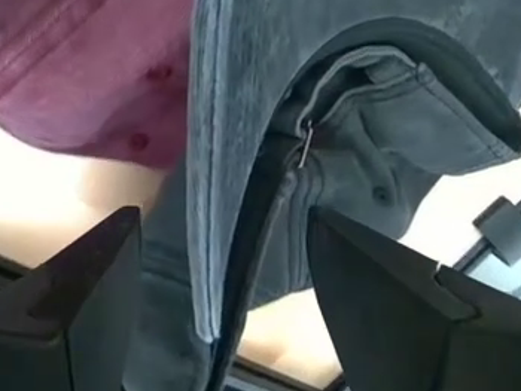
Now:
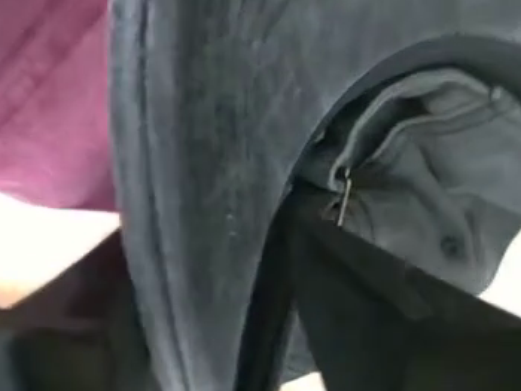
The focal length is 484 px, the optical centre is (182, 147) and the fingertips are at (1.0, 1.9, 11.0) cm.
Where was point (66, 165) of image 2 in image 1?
[90, 98]
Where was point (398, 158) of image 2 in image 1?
[343, 121]
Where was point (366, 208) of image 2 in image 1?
[318, 161]
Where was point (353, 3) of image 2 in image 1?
out of view
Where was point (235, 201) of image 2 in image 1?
[244, 112]
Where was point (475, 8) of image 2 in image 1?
out of view
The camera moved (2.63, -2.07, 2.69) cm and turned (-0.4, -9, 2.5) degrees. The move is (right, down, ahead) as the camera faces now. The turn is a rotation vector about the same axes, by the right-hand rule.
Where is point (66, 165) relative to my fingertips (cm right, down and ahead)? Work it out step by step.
Same point in image 1: (90, 98)
Lens distortion: small
Without the rotation = (90, 98) rotated by (0.4, 9, -2.5) degrees = (165, 98)
Disparity in x = 165 - 66 = 99 px
Pixels from centre = 165 - 182 = -17 px
Depth = (focal length * move right - pixels from centre * move ahead) / disparity = (484 * 2.63 - (-17) * 2.69) / 99 = (1272.92 - (-45.73)) / 99 = 1318.65 / 99 = 13.3 cm
Right of the camera = (x - centre x) * depth / focal length = (66 - 182) * 13.3 / 484 = -3.2 cm
Down from the camera = (y - centre y) * depth / focal length = (165 - 147) * 13.3 / 484 = 0.5 cm
Offset = (right, down, depth) - fingertips = (-3.2, 0.5, 13.3) - (1.0, 1.9, 11.0) = (-4.2, -1.4, 2.3) cm
Is that point where the fingertips would close? no
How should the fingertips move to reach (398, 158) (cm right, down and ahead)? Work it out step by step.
Same point in image 1: (343, 121)
Lens distortion: small
Without the rotation = (343, 121) rotated by (0.4, 9, -2.5) degrees = (431, 106)
Disparity in y = 106 - 158 = -52 px
Pixels from centre = 106 - 147 = -41 px
Depth = (focal length * move down - pixels from centre * move ahead) / disparity = (484 * (-2.07) - (-41) * 2.69) / (-52) = (-1001.88 - (-110.29)) / (-52) = -891.59 / (-52) = 17.1 cm
Right of the camera = (x - centre x) * depth / focal length = (398 - 182) * 17.1 / 484 = 7.6 cm
Down from the camera = (y - centre y) * depth / focal length = (158 - 147) * 17.1 / 484 = 0.4 cm
Offset = (right, down, depth) - fingertips = (7.6, 0.4, 17.1) - (1.0, 1.9, 11.0) = (6.6, -1.5, 6.1) cm
Is that point where the fingertips would close? no
